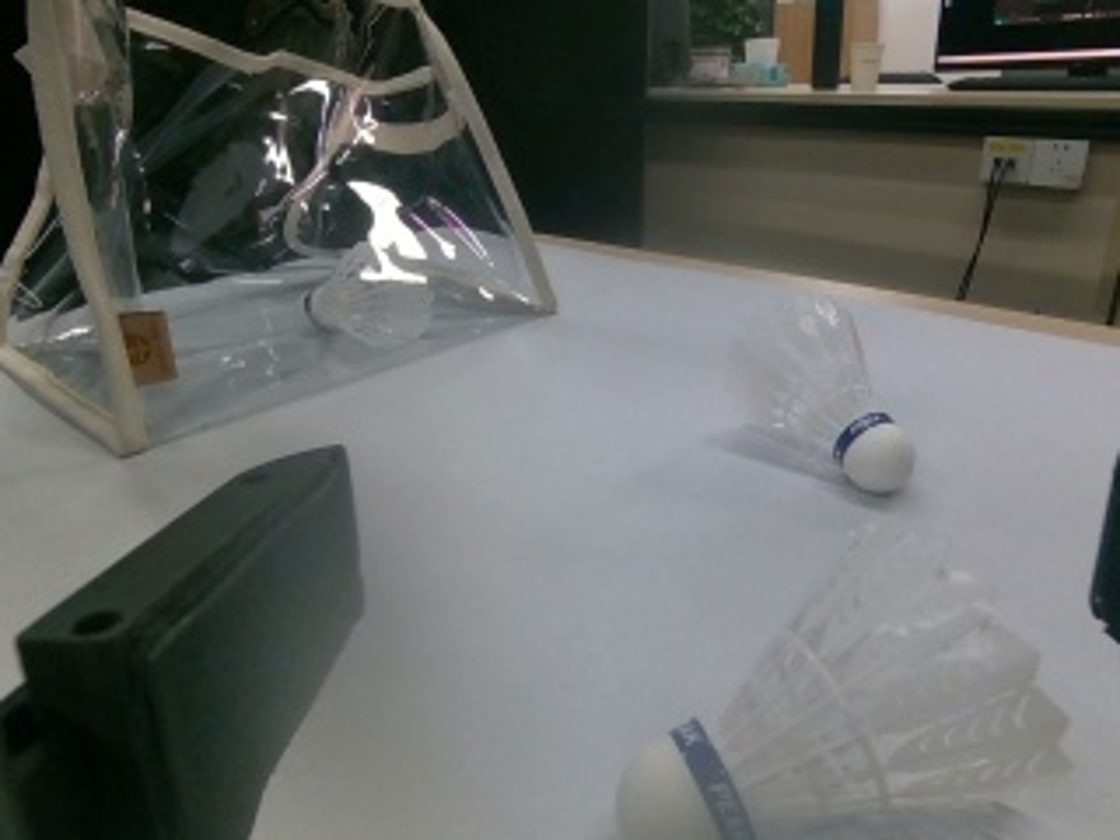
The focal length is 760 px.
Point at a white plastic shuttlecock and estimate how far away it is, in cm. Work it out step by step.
Pixel: (799, 376)
Edge pixels: (765, 432), (869, 382)
Size in the image = √((869 − 765)² + (432 − 382)²) = 115 px
Physical size ≈ 4.5 cm
Distance from the camera = focal length × physical size ÷ size in the image = 760 × 4.5 ÷ 115 = 29.7 cm
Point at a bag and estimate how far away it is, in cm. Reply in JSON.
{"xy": [274, 239], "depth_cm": 37.5}
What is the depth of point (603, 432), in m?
0.328
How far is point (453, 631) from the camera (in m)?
0.215
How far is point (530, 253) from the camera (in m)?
0.469
